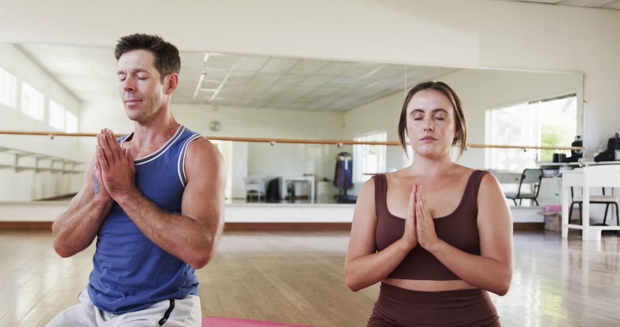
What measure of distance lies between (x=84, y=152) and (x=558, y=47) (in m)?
5.76

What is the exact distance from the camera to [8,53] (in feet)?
17.5

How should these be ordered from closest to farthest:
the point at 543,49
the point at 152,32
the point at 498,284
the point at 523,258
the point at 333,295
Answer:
1. the point at 498,284
2. the point at 333,295
3. the point at 523,258
4. the point at 152,32
5. the point at 543,49

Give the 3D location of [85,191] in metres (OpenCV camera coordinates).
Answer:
(-0.52, 0.07, 1.20)

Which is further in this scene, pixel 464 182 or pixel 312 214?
pixel 312 214

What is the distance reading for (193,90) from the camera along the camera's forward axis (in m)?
5.92

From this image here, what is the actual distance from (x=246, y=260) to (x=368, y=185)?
2809 millimetres

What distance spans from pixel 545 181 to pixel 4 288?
608cm

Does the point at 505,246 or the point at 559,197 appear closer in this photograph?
the point at 505,246

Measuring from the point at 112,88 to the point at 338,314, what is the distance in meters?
4.09

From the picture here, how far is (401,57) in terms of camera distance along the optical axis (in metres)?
6.05

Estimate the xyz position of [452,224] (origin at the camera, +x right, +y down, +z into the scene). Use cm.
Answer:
(32, 14, 118)

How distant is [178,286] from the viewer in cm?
110

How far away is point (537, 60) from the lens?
6.51 m

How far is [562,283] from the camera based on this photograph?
3.25m

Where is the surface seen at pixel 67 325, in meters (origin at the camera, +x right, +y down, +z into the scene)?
(-0.50, 0.33, 1.07)

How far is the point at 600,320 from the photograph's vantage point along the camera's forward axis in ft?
7.95

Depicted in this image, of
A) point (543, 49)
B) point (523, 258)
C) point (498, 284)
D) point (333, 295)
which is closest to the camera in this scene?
point (498, 284)

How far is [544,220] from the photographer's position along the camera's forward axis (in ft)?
22.0

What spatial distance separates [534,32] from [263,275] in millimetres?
4939

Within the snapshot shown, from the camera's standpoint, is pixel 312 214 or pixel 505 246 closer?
pixel 505 246

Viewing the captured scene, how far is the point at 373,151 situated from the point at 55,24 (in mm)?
3732

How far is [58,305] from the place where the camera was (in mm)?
2541
